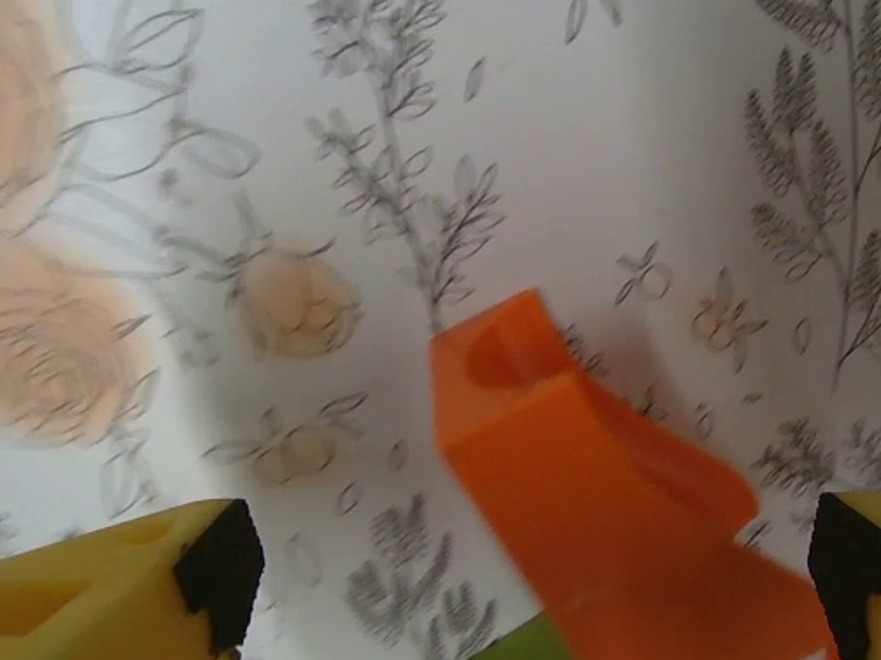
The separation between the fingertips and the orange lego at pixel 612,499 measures 1.3 cm.
